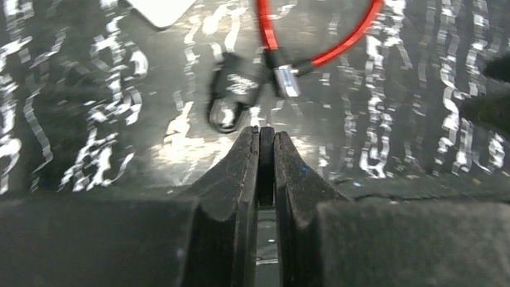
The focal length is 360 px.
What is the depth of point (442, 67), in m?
0.53
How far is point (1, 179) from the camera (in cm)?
34.9
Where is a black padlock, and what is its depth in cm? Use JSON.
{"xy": [242, 75], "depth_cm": 39.7}
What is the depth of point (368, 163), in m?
0.49
